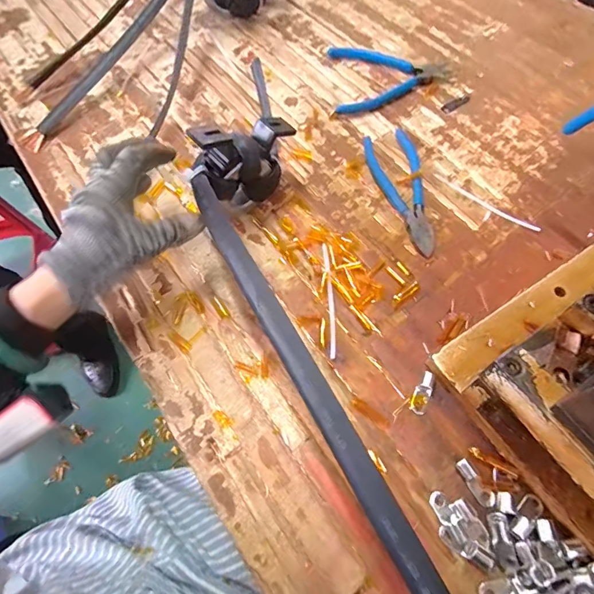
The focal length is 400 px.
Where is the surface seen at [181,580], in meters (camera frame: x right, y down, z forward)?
(-0.098, 0.241, 0.339)

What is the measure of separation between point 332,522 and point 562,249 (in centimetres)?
29.8

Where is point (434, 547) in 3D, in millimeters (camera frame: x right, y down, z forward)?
(89, 163, 259)

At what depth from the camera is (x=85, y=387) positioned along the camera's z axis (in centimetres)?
101.3

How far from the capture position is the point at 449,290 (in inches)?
13.57

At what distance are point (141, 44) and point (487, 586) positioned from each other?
2.184 feet

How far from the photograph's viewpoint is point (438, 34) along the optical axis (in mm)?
509

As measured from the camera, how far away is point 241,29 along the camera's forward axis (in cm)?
53.7

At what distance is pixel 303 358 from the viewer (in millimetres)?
243

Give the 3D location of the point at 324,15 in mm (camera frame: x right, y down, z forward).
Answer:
(38, -383, 543)

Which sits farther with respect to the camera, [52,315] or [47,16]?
[47,16]

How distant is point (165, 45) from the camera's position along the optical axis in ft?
1.770

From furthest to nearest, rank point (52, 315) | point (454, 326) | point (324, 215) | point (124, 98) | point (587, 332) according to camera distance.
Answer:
1. point (124, 98)
2. point (324, 215)
3. point (454, 326)
4. point (52, 315)
5. point (587, 332)

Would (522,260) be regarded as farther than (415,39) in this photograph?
No

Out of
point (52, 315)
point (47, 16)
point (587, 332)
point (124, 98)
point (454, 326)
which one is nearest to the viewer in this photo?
point (587, 332)

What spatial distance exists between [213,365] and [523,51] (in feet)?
1.697

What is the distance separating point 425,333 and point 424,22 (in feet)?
1.442

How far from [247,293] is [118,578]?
0.259 meters

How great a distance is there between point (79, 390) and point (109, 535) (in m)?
0.741

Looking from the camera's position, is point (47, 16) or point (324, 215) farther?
point (47, 16)

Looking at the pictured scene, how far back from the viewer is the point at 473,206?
38.6cm

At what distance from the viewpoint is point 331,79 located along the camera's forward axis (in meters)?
0.484

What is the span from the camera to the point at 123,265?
0.956 feet
